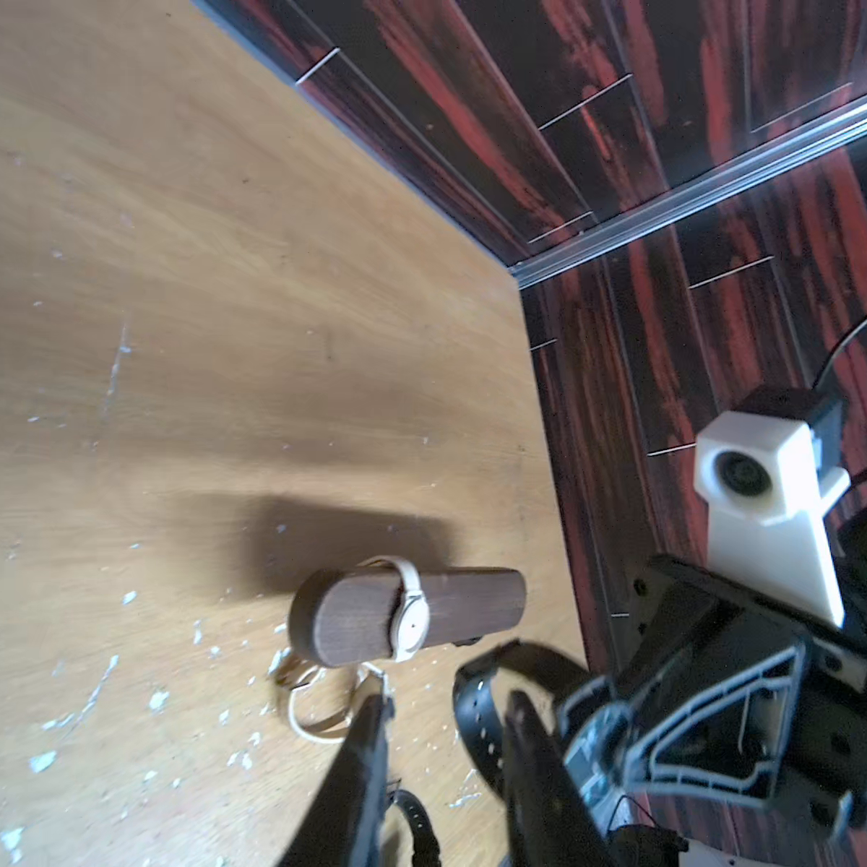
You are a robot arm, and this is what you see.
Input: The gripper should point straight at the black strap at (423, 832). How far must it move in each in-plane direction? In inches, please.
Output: Left 0 in, down 13 in.
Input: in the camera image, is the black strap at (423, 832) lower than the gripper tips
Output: Yes.
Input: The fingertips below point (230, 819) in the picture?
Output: No.
